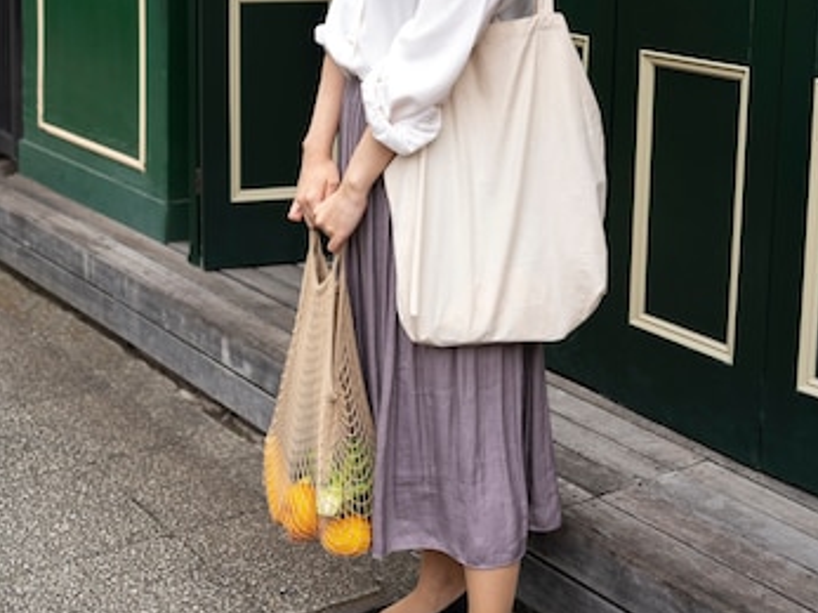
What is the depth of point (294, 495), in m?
2.795
